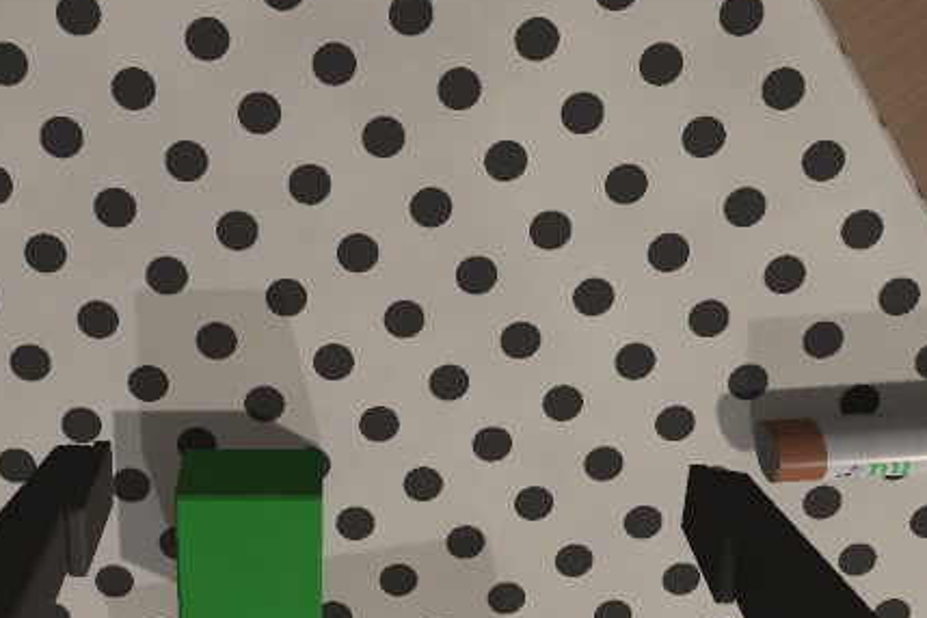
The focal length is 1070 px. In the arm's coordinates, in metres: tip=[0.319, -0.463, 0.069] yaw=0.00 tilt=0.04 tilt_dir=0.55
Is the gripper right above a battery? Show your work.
Battery: at (874, 444)
Where the gripper would land: (365, 214)
Offset right in the picture ≈ 0.118 m
Offset up in the picture ≈ -0.049 m
Picture right, in the arm's axes = (cos(yaw), sin(yaw)) = (cos(0.00), sin(0.00)) = (1.000, 0.000)
Picture up, in the arm's axes = (-sin(yaw), cos(yaw)) = (0.000, 1.000)
Move = offset right * picture right + offset up * picture up = 0.118 * (1.000, 0.000) + (-0.049) * (0.000, 1.000) = (0.118, -0.049) m
Target = tip + move = (0.319, -0.463) + (0.118, -0.049) = (0.437, -0.512) m
Distance to move = sqrt(0.118^2 + (-0.049)^2) = 0.128 m
Lined up (within 0.02 m)? 0.128 >= 0.02, so no
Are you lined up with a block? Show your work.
Block: at (249, 547)
Where the gripper would land: (365, 214)
Offset right in the picture ≈ -0.025 m
Offset up in the picture ≈ -0.073 m
Picture right, in the arm's axes = (cos(yaw), sin(yaw)) = (cos(0.00), sin(0.00)) = (1.000, 0.000)
Picture up, in the arm's axes = (-sin(yaw), cos(yaw)) = (0.000, 1.000)
Move = offset right * picture right + offset up * picture up = -0.025 * (1.000, 0.000) + (-0.073) * (0.000, 1.000) = (-0.025, -0.073) m
Target = tip + move = (0.319, -0.463) + (-0.025, -0.073) = (0.294, -0.536) m
Distance to move = sqrt((-0.025)^2 + (-0.073)^2) = 0.077 m
Lined up (within 0.02 m)? 0.077 >= 0.02, so no
